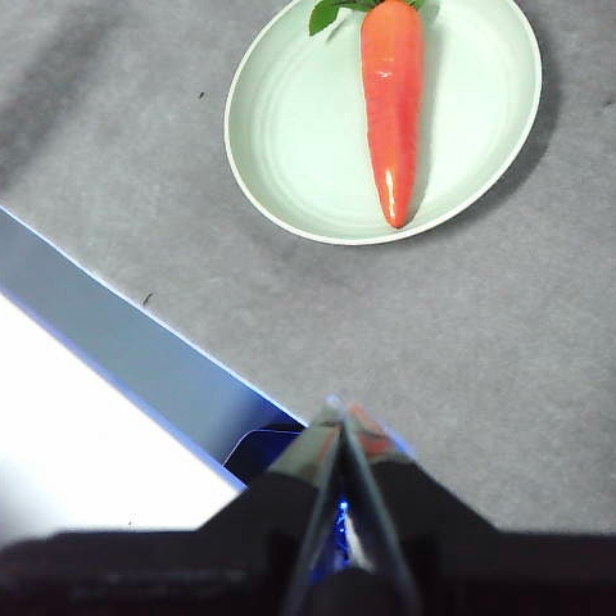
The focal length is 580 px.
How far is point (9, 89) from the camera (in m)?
0.489
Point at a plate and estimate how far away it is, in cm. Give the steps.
Location: (295, 108)
Edge pixels: (225, 122), (531, 122)
Size in pixels = 531 − 225 = 306 px
Physical size ≈ 19.9 cm
Depth = focal length × physical size ÷ size in pixels = 580 × 19.9 ÷ 306 = 37.7 cm
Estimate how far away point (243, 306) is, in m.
0.371
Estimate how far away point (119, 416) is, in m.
0.371
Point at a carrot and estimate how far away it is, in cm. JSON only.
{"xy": [392, 26], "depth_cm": 35.6}
